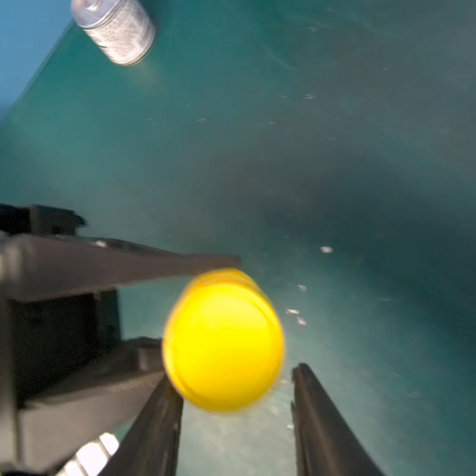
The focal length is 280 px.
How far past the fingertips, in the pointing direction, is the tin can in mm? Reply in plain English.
Roughly 328 mm.
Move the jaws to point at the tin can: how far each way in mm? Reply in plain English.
Shift 142 mm left and 145 mm up.
